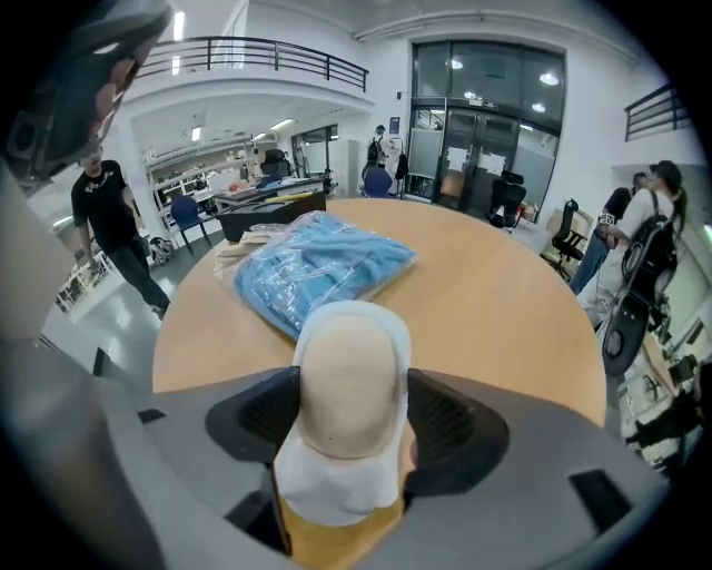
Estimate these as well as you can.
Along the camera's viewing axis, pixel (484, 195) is 289 centimeters out.
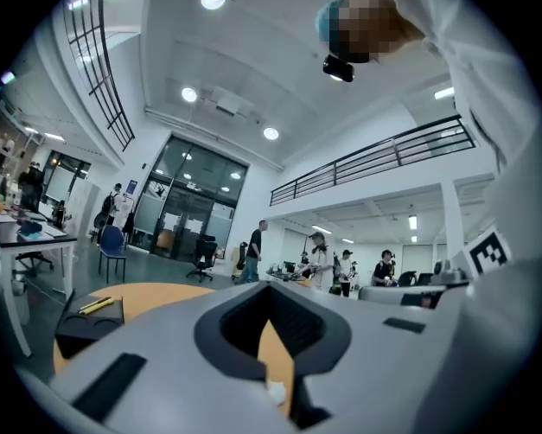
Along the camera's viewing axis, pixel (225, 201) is 466 centimeters out.
